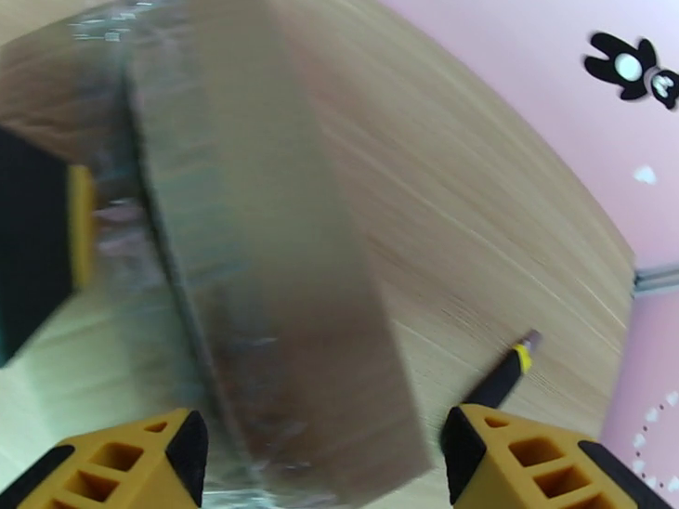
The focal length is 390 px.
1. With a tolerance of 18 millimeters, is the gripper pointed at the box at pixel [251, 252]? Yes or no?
no
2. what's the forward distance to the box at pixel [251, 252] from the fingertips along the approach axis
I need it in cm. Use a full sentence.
The box at pixel [251, 252] lies ahead of the gripper tips, along the gripper axis, by 5.3 centimeters.
